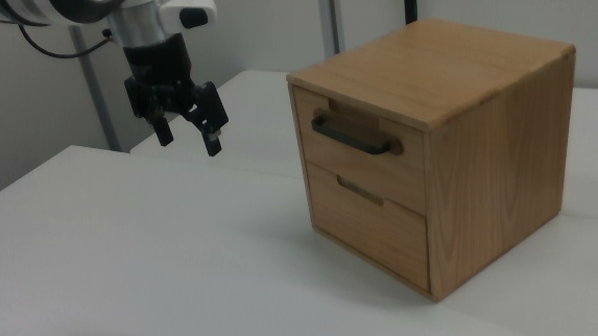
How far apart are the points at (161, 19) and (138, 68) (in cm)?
7.3
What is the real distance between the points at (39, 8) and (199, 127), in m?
0.244
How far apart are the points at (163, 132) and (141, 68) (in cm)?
13.4
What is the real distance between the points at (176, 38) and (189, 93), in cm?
6.9
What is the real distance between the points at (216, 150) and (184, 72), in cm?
11.2
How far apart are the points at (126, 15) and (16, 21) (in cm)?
11.8
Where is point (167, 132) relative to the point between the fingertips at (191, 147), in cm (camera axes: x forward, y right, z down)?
1.5, -3.7, -2.4
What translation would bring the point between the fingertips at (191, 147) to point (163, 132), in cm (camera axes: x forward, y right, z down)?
0.8, -4.2, -2.3
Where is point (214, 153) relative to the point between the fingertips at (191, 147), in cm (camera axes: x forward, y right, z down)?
-3.0, 3.7, 1.2
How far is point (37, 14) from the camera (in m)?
0.659
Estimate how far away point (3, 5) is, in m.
0.672
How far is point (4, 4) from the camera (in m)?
0.669
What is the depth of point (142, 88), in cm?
85.7
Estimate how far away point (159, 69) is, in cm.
77.8
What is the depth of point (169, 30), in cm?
75.3
